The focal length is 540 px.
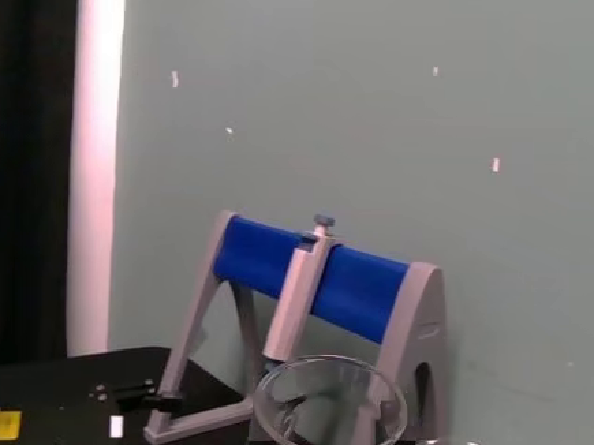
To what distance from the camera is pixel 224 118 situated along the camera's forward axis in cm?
80.6

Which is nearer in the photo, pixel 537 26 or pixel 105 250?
pixel 537 26

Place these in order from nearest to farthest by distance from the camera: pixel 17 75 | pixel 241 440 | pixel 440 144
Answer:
pixel 440 144 → pixel 241 440 → pixel 17 75

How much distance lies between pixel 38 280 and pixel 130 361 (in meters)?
0.321

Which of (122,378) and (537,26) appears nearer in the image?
(537,26)

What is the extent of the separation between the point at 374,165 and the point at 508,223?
16.7 cm

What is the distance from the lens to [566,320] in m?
0.428

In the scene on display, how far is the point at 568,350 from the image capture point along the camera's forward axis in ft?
1.395

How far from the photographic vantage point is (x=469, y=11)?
503 mm

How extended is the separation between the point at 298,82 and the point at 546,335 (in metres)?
0.416

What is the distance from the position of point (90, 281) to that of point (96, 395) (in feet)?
2.362

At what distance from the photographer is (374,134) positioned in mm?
587

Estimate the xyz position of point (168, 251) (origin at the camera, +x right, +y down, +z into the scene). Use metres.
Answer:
(-0.222, 0.052, 0.934)

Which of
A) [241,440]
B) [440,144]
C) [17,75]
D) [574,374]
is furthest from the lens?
[17,75]

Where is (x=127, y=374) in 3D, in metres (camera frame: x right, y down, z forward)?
(-0.249, 0.225, 0.783)

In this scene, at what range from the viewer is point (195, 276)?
34.08 inches

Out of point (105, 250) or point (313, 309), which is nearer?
point (313, 309)

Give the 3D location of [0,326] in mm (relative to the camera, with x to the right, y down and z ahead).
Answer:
(-549, 194, 987)

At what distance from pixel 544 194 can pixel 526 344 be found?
0.422ft

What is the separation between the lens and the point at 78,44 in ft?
3.307

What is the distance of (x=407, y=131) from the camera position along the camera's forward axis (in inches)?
21.79

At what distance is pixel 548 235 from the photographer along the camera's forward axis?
44.2 cm

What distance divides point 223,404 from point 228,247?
25.4 centimetres
